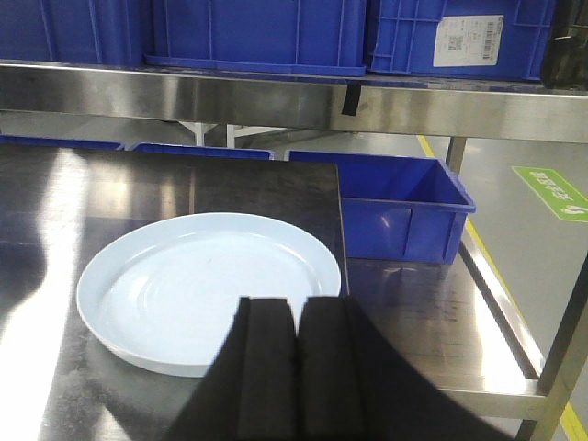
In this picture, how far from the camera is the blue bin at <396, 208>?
108.1 centimeters.
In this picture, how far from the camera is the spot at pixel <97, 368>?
28.0 centimeters.
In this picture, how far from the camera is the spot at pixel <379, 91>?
57.3 centimeters.
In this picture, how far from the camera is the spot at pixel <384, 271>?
111.2 centimeters.
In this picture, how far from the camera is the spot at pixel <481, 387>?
77.6 centimeters.
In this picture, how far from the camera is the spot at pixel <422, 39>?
74.2 centimeters.
